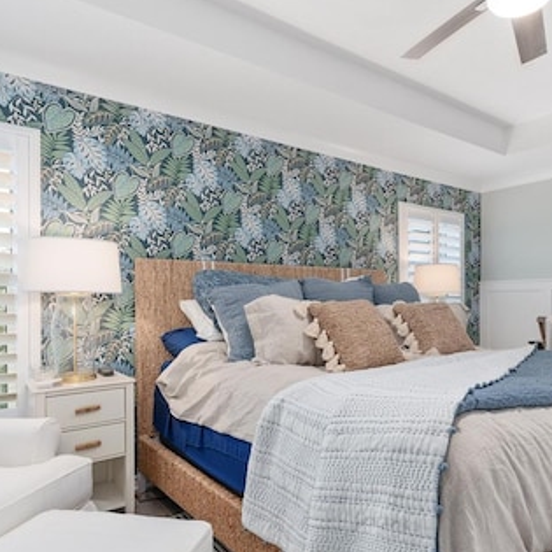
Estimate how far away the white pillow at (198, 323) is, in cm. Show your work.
Edges: (185, 299), (214, 341)
Physical size ~ 30.3 cm
Apparent size = sqrt((214 - 185)**2 + (341 - 299)**2) = 51 px
Focal length ~ 470 px
Depth = focal length * physical size / apparent size = 470 * 30.3 / 51 = 279.2 cm
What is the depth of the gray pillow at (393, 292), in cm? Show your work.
Edges: (372, 294), (417, 291)
Physical size ~ 33.0 cm
Apparent size = sqrt((417 - 372)**2 + (294 - 291)**2) = 45 px
Depth = focal length * physical size / apparent size = 470 * 33.0 / 45 = 344.7 cm
